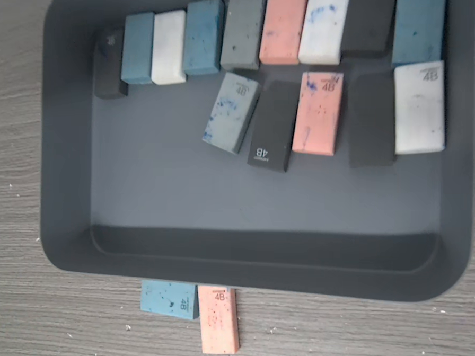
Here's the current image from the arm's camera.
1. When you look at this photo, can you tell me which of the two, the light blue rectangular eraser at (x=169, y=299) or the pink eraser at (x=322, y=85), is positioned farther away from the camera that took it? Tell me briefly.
Farther: the light blue rectangular eraser
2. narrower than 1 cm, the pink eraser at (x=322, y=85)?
no
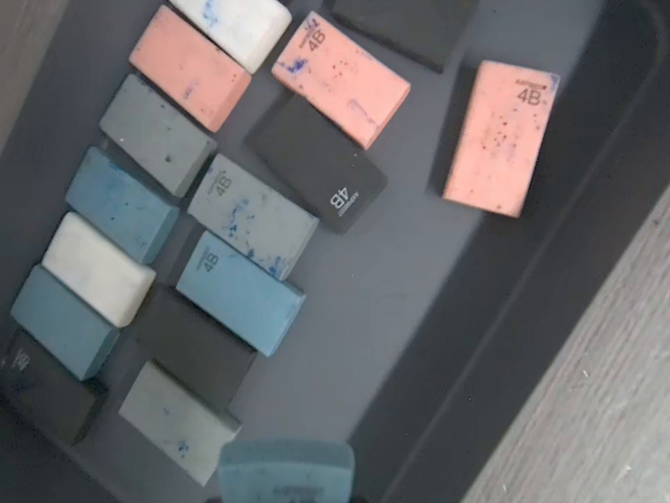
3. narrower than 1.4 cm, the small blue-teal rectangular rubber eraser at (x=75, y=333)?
no
